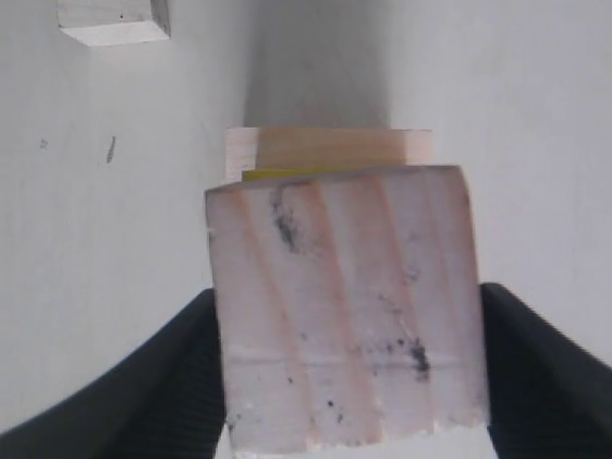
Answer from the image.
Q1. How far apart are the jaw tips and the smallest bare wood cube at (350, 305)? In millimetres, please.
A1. Approximately 19 millimetres.

